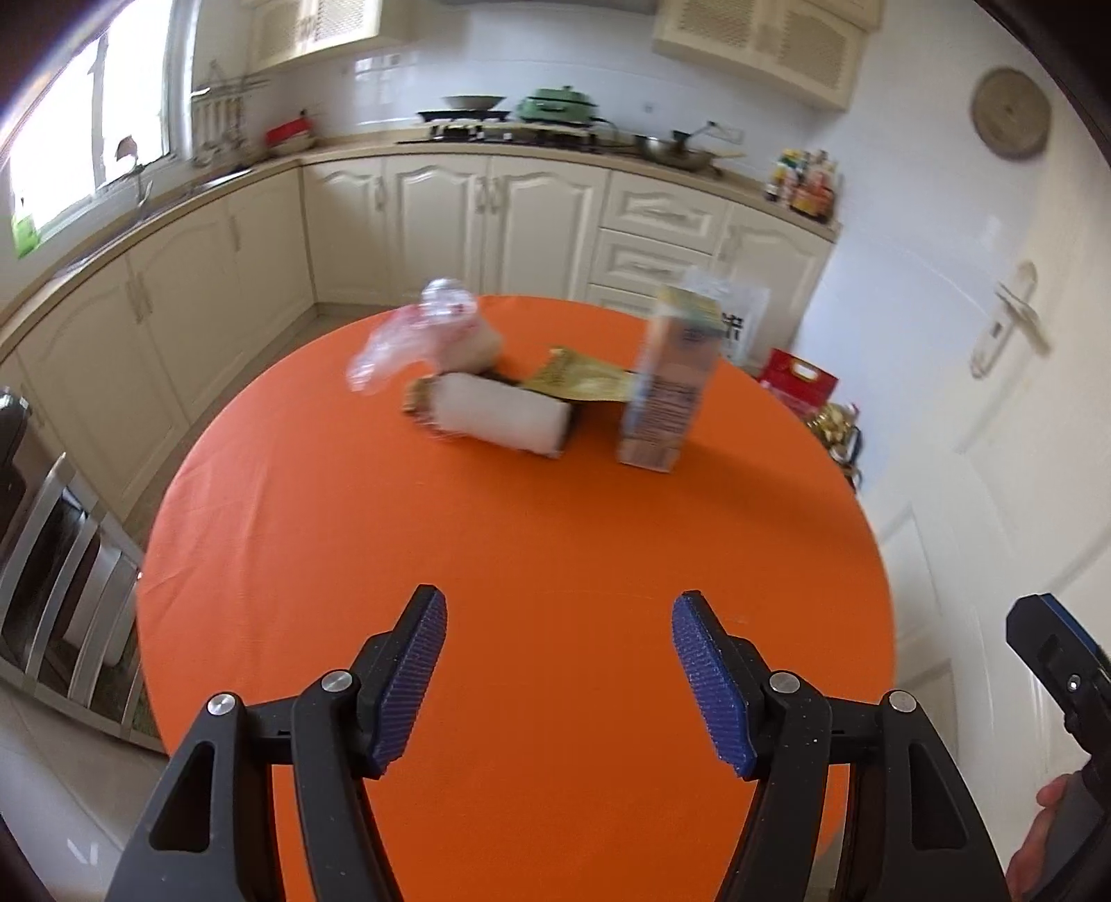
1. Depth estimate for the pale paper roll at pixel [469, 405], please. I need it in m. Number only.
0.333
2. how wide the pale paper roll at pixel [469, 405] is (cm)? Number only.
4.5
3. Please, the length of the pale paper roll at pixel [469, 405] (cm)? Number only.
10.7
